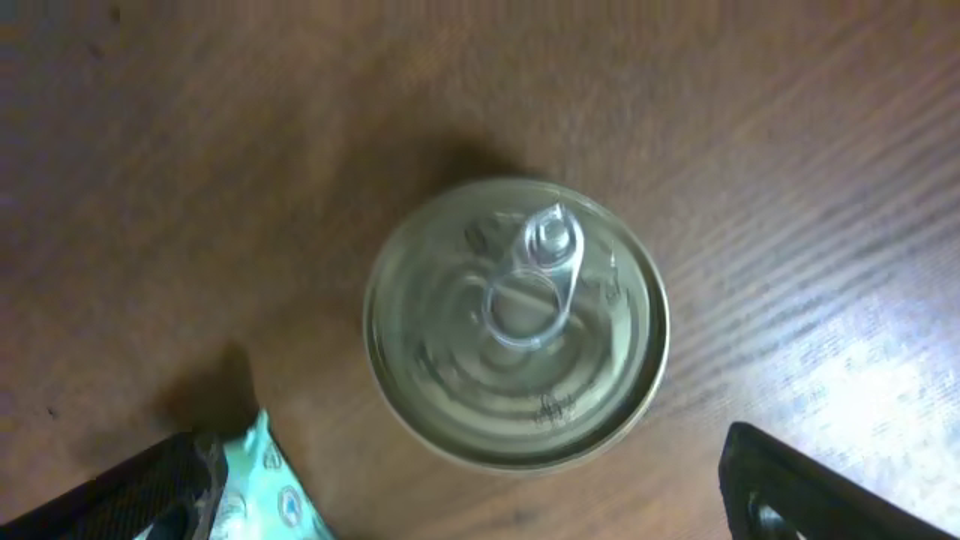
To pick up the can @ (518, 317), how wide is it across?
76 millimeters

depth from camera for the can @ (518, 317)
123 millimeters

